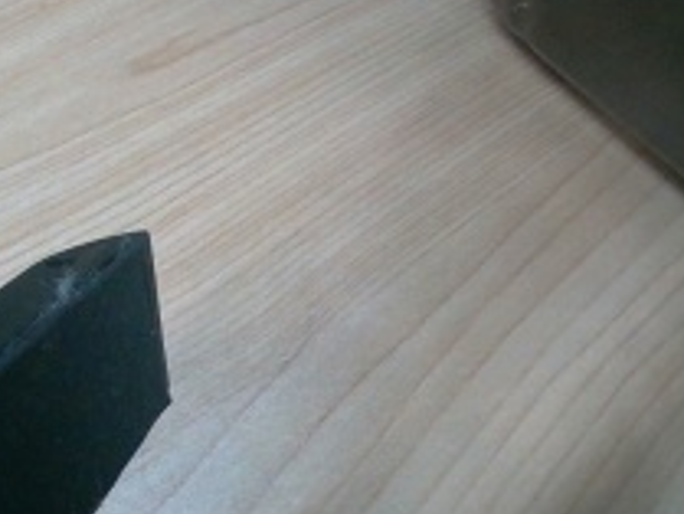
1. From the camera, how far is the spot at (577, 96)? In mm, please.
approximately 178 mm
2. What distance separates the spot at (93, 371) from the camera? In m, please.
approximately 0.083 m
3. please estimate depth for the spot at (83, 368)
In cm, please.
approximately 8.1 cm
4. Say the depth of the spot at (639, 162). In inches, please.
approximately 6.5 in
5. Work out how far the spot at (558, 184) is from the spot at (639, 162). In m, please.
approximately 0.022 m
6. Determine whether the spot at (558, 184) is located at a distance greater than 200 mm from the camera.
nope
